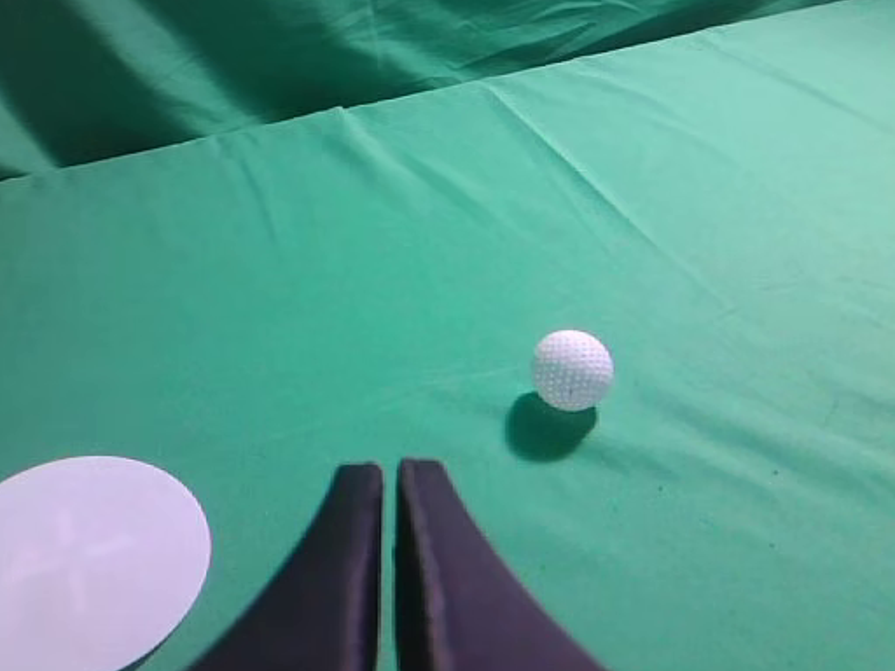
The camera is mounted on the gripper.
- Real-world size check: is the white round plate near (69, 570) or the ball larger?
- The white round plate.
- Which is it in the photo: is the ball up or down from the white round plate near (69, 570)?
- Up.
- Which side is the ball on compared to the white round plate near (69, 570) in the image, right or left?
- Right.
